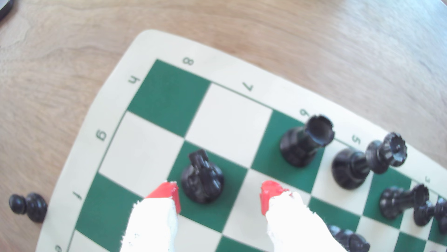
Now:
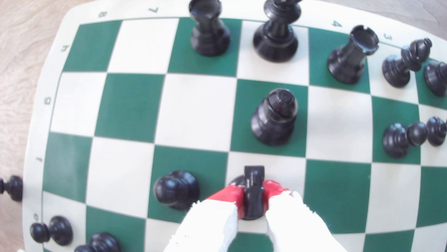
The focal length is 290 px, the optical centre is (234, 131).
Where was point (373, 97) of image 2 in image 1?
[400, 232]
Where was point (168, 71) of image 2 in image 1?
[250, 167]
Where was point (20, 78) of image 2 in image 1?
[64, 82]
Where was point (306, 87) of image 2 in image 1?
[359, 216]
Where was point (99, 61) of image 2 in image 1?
[176, 120]
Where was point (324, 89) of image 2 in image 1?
[371, 220]
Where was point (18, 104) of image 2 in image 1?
[56, 114]
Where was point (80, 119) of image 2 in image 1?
[140, 178]
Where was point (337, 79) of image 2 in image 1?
[382, 214]
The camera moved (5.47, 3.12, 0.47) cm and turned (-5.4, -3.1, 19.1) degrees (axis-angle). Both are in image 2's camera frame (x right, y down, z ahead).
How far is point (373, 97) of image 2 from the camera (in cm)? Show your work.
Match in image 1: (400, 232)
Lens distortion: too large to triangulate
Estimated depth ≈ 14.1 cm
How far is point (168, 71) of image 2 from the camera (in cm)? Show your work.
Match in image 1: (250, 167)
Lens distortion: small
Corrected for the turn = (250, 167) rotated by (5.4, 3.1, -19.1) degrees = (272, 130)
Parallax in x = 272 - 168 = 104 px
Pixels from centre = 272 - 234 = 38 px
Depth = (focal length · move right - pixels from centre · move ahead) / parallax = (290 · 5.47 - 38 · 0.47) / 104 = (1586.3 - 17.86) / 104 = 1568.44 / 104 = 15.1 cm
